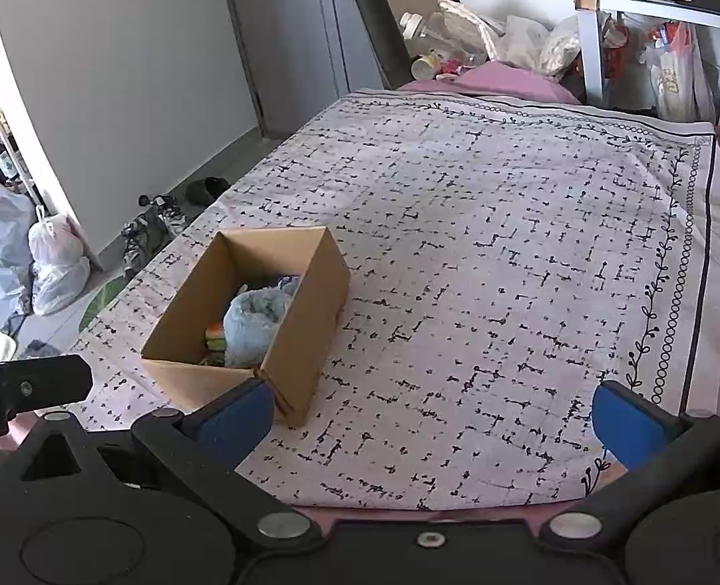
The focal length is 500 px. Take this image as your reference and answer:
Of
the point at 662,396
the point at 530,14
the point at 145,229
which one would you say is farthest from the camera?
the point at 145,229

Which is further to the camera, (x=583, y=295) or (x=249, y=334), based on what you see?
(x=583, y=295)

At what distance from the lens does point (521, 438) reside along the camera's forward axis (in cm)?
40.4

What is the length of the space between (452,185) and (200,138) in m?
1.419

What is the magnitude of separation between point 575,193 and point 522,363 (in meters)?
0.294

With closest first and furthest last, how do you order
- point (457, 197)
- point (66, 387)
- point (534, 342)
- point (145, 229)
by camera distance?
1. point (66, 387)
2. point (534, 342)
3. point (457, 197)
4. point (145, 229)

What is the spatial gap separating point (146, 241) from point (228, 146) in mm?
616

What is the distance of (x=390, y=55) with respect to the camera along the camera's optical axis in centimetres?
109.4

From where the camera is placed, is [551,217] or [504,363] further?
[551,217]

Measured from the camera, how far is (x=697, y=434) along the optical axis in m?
0.071

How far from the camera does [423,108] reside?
904mm

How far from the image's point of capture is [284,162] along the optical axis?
2.858 ft

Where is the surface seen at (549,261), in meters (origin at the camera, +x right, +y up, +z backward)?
(0.219, 0.035, -0.547)

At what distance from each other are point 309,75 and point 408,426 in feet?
5.347

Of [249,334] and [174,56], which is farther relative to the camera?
[174,56]

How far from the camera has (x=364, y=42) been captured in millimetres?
1529

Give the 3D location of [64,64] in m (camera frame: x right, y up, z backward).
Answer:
(-0.957, 0.680, -1.238)

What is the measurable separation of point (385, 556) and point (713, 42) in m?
1.399

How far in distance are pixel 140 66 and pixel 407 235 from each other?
1.376 meters

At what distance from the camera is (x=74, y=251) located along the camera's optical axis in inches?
58.30

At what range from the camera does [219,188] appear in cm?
171.1

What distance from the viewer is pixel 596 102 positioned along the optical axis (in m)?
0.981

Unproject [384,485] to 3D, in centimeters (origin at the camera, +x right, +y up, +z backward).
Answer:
(1.8, -16.5, -40.2)
